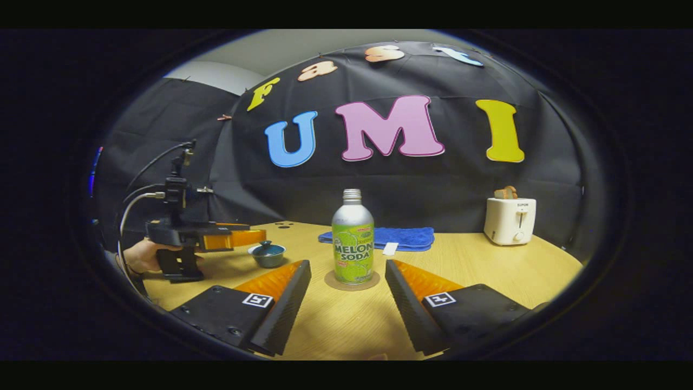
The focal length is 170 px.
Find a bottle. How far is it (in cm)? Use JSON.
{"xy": [352, 220], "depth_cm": 23.0}
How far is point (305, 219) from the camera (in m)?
0.735
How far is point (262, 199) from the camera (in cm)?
81.3
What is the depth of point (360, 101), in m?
0.488
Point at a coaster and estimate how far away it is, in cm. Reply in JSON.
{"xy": [350, 287], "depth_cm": 22.5}
